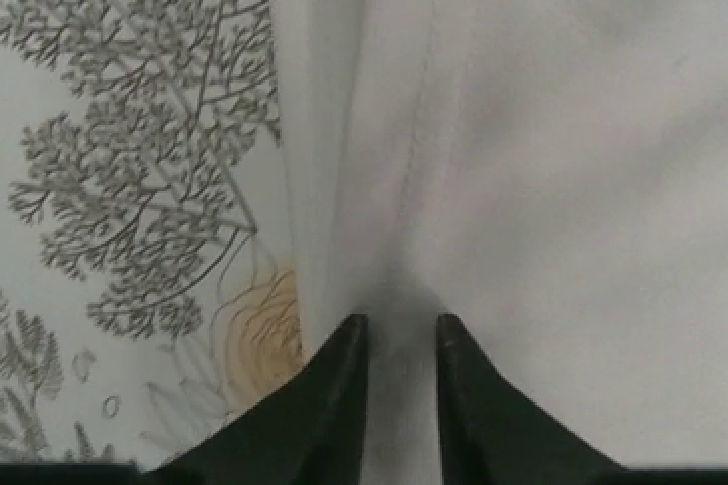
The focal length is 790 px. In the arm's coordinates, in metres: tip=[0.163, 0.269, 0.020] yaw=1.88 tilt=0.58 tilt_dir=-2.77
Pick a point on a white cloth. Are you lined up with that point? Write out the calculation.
White cloth: pixel (712, 162)
Spot straight below the gripper: (400, 323)
Offset right in the picture ≈ 0.056 m
Offset up in the picture ≈ 0.031 m
Picture right, in the arm's axes = (cos(yaw), sin(yaw)) = (cos(1.88), sin(1.88)) = (-0.304, 0.953)
Picture up, in the arm's axes = (-sin(yaw), cos(yaw)) = (-0.953, -0.304)
Move = offset right × picture right + offset up × picture up = 0.056 × (-0.304, 0.953) + 0.031 × (-0.953, -0.304) = (-0.047, 0.044) m
Goal = tip + move = (0.163, 0.269) + (-0.047, 0.044) = (0.116, 0.313) m
Length of the move = √((-0.047)² + 0.044²) = 0.064 m
Lined up (within 0.02 m)? 0.064 ≥ 0.02, so no
